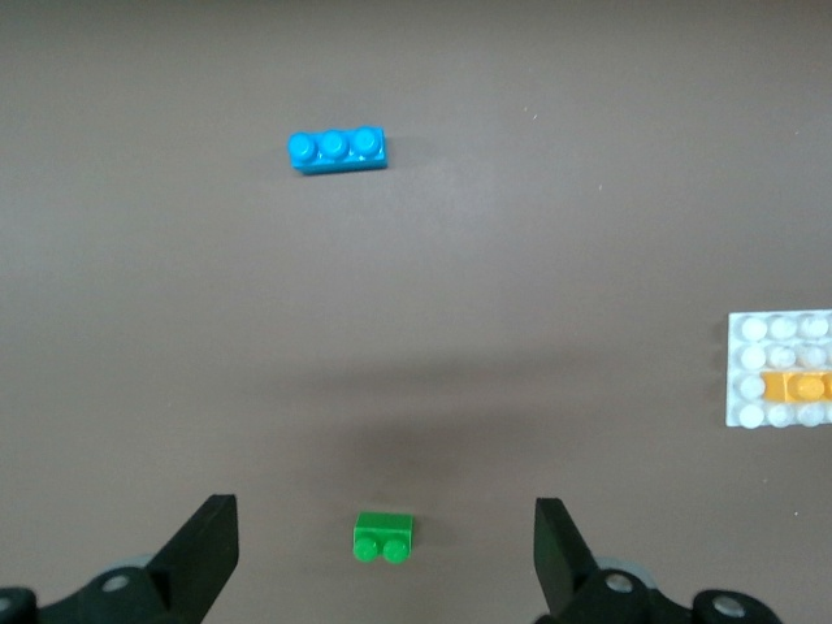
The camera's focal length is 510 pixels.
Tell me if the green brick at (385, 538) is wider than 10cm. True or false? false
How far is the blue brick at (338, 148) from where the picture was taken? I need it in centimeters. Its depth is about 49.0cm.
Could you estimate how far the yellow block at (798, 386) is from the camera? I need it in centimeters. About 51.7cm.
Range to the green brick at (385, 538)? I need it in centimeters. Approximately 54.0cm.
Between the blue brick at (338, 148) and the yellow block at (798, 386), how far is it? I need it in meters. approx 0.529m
